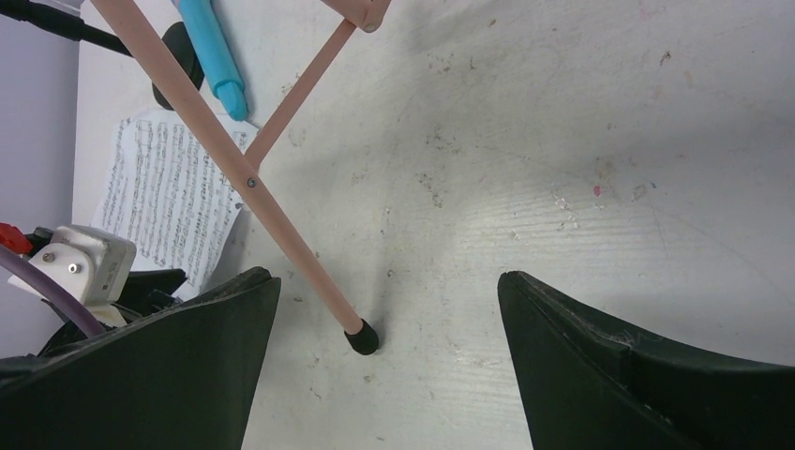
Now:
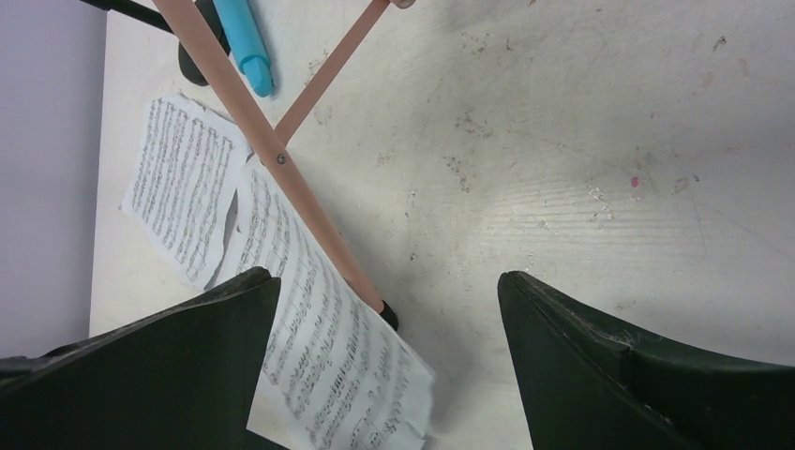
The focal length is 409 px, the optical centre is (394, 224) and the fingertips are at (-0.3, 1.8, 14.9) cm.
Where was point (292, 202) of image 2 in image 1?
[264, 224]
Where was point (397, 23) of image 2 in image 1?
[366, 46]
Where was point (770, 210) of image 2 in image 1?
[721, 213]
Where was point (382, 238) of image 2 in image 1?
[358, 256]
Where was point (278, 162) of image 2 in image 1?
[249, 186]
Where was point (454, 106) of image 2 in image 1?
[423, 124]
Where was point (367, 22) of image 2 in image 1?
[335, 46]
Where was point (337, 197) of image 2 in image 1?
[313, 218]
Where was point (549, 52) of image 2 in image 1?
[511, 69]
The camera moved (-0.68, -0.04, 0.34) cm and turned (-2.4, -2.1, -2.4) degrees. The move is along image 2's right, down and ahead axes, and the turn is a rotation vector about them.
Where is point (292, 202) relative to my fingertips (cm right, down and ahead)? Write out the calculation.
Same point in image 1: (264, 224)
Lens distortion: small
With the camera's turn undone = (264, 224) rotated by (2.4, 2.1, 2.4) degrees = (281, 202)
Disparity in x = 281 - 292 = -11 px
Pixels from centre = 281 - 394 = -113 px
Depth = (focal length × move right - pixels from centre × move ahead) / disparity = (409 × (-0.68) - (-113) × 0.34) / (-11) = (-278.12 - (-38.42)) / (-11) = -239.7 / (-11) = 21.8 cm
Right of the camera = (x - centre x) × depth / focal length = (292 - 394) × 21.8 / 409 = -5.4 cm
Down from the camera = (y - centre y) × depth / focal length = (202 - 224) × 21.8 / 409 = -1.2 cm
From the fingertips = (right, down, depth) - fingertips = (-5.4, -1.2, 21.8) - (-0.3, 1.8, 14.9) = (-5.1, -3.0, 6.9) cm
Would the fingertips close on that exact spot? no
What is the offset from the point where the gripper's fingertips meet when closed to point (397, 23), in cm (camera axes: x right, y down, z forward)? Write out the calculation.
Same point in image 1: (366, 46)
Lens distortion: small
With the camera's turn undone = (366, 46) rotated by (2.4, 2.1, 2.4) degrees = (389, 25)
Disparity in x = 389 - 397 = -8 px, too small to triangulate
Depth by eye ≈ 32.0 cm
Right of the camera = (x - centre x) × depth / focal length = (397 - 394) × 32.0 / 409 = 0.2 cm
Down from the camera = (y - centre y) × depth / focal length = (23 - 224) × 32.0 / 409 = -15.7 cm
From the fingertips = (right, down, depth) - fingertips = (0.2, -15.7, 32.0) - (-0.3, 1.8, 14.9) = (0.5, -17.5, 17.1) cm
Would the fingertips close on that exact spot? no
